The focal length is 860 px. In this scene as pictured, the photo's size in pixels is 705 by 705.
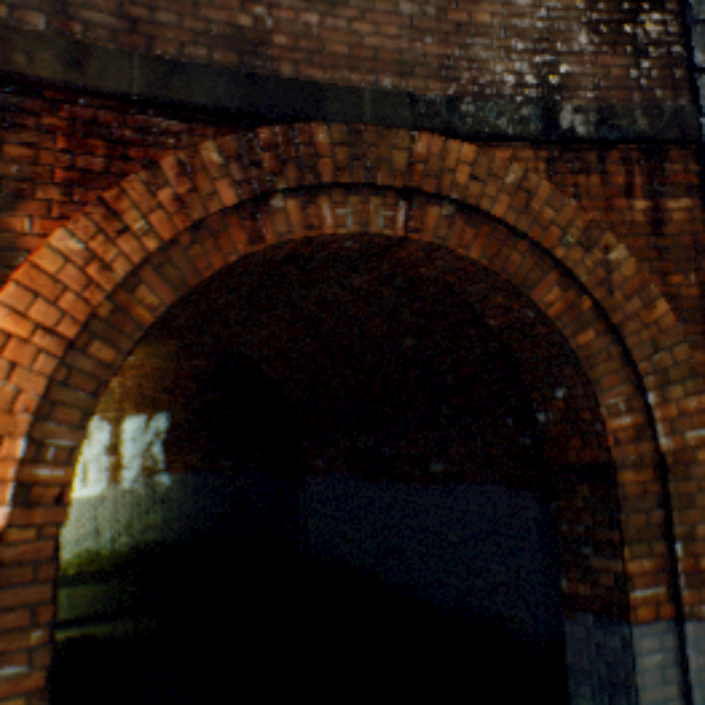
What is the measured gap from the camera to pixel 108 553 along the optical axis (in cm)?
1957

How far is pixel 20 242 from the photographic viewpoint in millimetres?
4694

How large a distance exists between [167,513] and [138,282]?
15.6 metres

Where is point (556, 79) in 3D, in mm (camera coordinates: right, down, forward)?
(1461, -1976, 5850)

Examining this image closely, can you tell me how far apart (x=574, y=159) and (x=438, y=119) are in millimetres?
1052

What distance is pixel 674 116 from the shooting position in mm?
5747

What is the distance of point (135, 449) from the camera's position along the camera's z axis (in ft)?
64.8

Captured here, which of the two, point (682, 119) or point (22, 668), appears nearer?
point (22, 668)

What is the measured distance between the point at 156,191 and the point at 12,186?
0.67 metres

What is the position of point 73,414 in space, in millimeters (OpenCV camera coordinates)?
(-1326, 248, 4797)

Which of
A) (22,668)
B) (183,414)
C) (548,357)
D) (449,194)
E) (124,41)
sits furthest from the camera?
(183,414)

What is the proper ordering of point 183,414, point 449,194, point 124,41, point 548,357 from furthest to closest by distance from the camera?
point 183,414, point 548,357, point 449,194, point 124,41

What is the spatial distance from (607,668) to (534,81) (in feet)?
13.2

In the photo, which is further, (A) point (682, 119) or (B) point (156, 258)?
(A) point (682, 119)

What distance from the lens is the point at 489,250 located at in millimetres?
5689

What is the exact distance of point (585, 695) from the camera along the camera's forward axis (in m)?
6.18

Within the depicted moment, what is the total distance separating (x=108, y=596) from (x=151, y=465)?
2.50 metres

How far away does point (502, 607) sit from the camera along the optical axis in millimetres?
8893

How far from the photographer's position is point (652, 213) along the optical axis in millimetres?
5802

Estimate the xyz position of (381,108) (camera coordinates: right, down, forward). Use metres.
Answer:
(0.19, -1.59, 5.47)

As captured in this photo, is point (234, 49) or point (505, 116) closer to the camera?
point (234, 49)

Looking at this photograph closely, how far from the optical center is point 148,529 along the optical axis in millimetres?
19805

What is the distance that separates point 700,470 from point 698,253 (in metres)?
1.49
